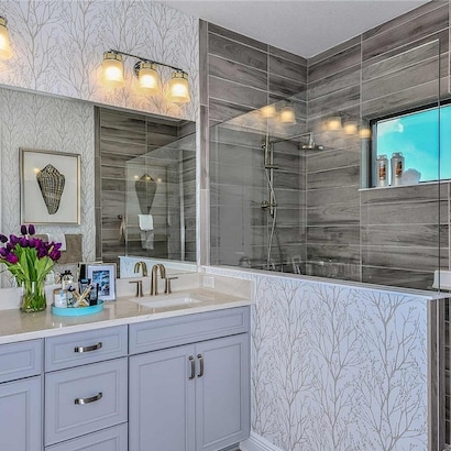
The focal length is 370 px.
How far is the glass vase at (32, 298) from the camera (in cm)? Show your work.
Endpoints: (33, 281), (33, 312)
Physical size ~ 15.9 cm
Apparent size = 312 - 281 = 31 px
Depth = focal length * physical size / apparent size = 370 * 15.9 / 31 = 189.8 cm
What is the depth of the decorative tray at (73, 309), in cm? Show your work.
Endpoints: (51, 312), (103, 307)
Physical size ~ 25.6 cm
Apparent size = sqrt((103 - 51)**2 + (312 - 307)**2) = 52 px
Depth = focal length * physical size / apparent size = 370 * 25.6 / 52 = 182.2 cm
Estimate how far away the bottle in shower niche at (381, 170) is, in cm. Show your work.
Endpoints: (382, 155), (382, 186)
Physical size ~ 16.5 cm
Apparent size = 186 - 155 = 31 px
Depth = focal length * physical size / apparent size = 370 * 16.5 / 31 = 196.9 cm
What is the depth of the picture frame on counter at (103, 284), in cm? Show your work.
Endpoints: (102, 263), (102, 301)
Physical size ~ 22.0 cm
Apparent size = 301 - 263 = 38 px
Depth = focal length * physical size / apparent size = 370 * 22.0 / 38 = 214.2 cm
